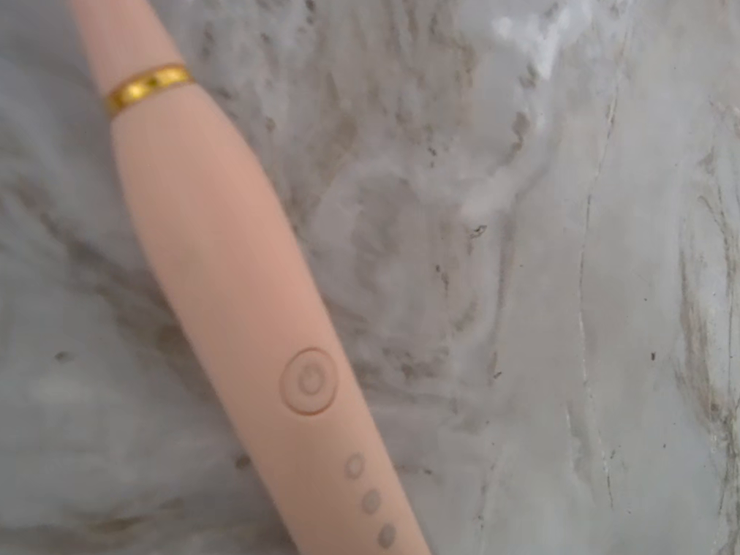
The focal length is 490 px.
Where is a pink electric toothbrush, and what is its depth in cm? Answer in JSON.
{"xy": [199, 194], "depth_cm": 7.5}
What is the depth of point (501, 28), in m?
0.13
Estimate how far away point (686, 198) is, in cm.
18.6
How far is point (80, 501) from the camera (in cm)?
8.6
